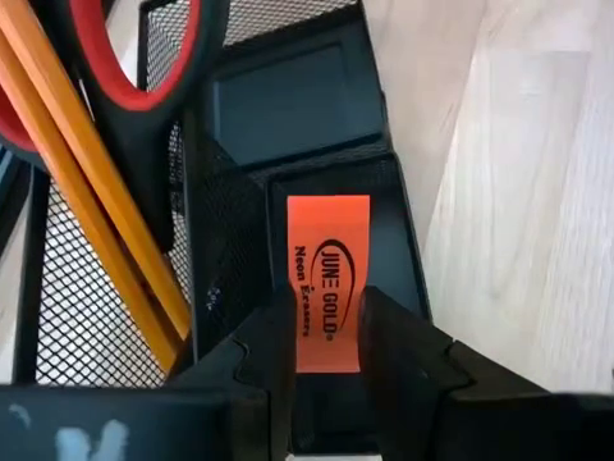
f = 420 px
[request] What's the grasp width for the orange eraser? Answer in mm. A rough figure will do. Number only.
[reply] 18
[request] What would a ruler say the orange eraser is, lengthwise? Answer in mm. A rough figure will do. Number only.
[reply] 46
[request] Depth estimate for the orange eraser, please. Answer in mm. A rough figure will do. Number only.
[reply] 100
